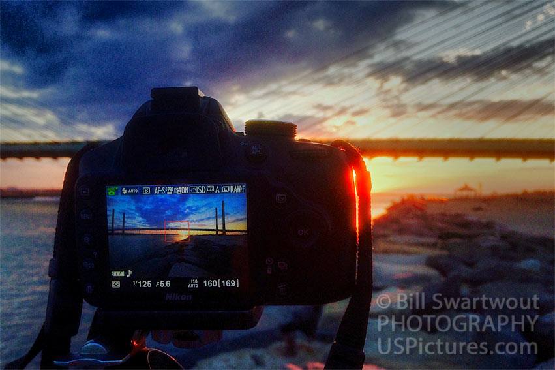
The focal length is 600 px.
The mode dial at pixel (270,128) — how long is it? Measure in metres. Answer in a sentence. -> A ruler laid along the mode dial at pixel (270,128) would read about 0.024 m.
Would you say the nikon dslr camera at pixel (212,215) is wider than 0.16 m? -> nope
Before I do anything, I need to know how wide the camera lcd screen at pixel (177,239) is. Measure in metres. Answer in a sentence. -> A gripper closing on the camera lcd screen at pixel (177,239) needs an opening of about 0.060 m.
